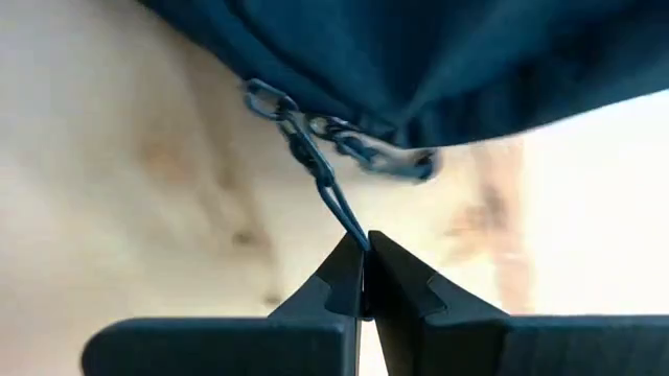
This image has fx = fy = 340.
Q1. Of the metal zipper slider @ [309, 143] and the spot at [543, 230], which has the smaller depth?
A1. the metal zipper slider @ [309, 143]

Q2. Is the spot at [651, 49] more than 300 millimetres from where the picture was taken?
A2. no

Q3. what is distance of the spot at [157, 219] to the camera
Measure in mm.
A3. Its depth is about 108 millimetres.

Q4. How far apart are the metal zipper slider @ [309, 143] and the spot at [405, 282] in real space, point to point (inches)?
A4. About 2.3 inches.

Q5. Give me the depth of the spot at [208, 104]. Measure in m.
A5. The depth is 0.104 metres.

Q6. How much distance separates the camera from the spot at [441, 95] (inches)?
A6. About 4.9 inches.

